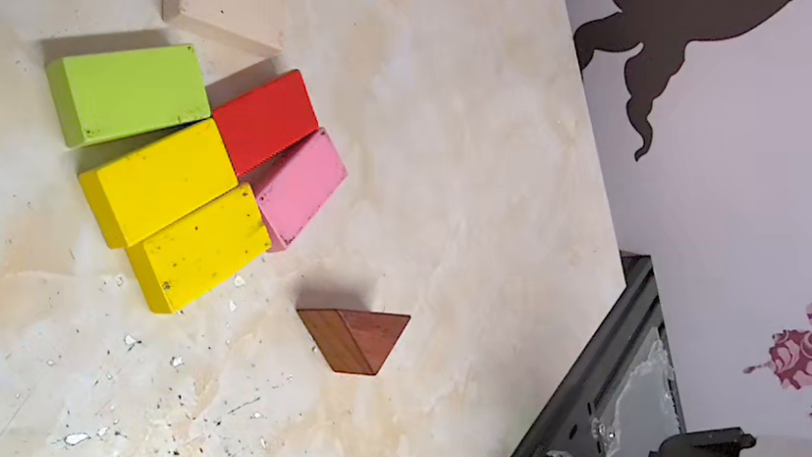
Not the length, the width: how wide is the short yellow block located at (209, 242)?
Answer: 3.0 centimetres
